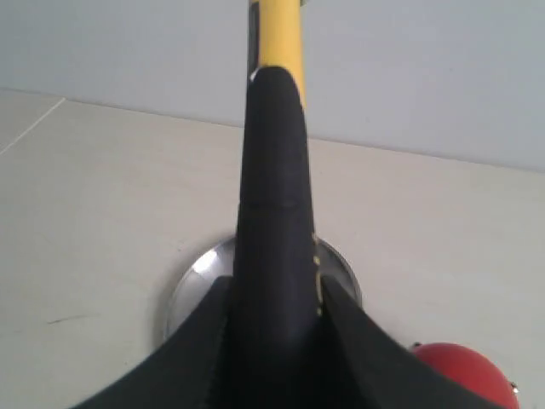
**which one closer to camera, the surface at <32, 71> or the surface at <376, 210>?**
The surface at <376, 210>.

**What is the depth value of the handle seen at <272, 205>? Round it.**
Around 10 cm.

**How far does the camera sit from the surface at <346, 46>? Round it.**
Around 47 cm.

**Which is further off, the red button seen at <464, 371> or the plate seen at <197, 276>?**
The plate.

**Has the surface at <111, 323> got more than 110 cm of space between it and the camera?**
No.

**Depth to the surface at <501, 209>, please. Round it.**
Around 46 cm.

**The surface at <421, 138> or the surface at <89, 115>: which one is farther away from the camera?**
The surface at <89, 115>.

